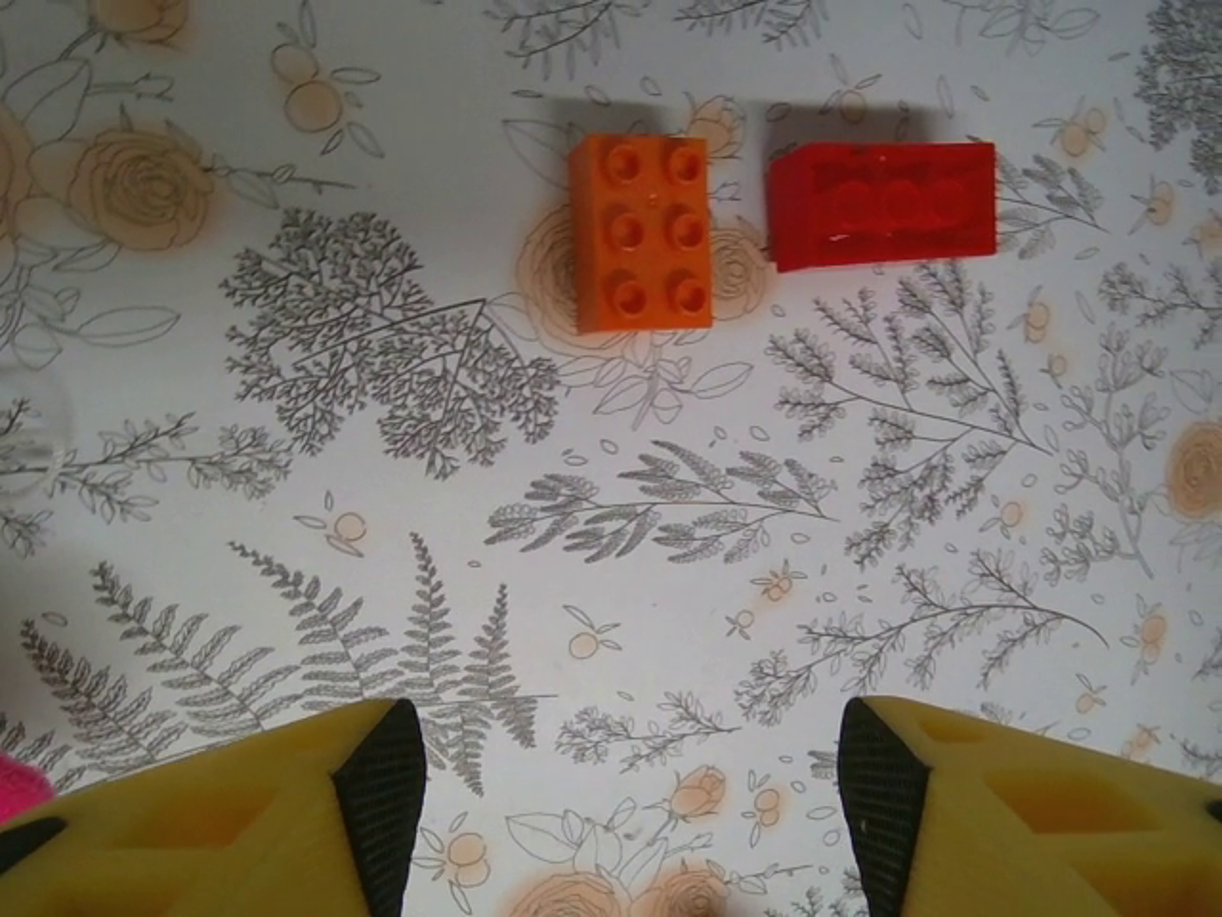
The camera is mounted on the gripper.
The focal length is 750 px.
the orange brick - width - 1.4 inches
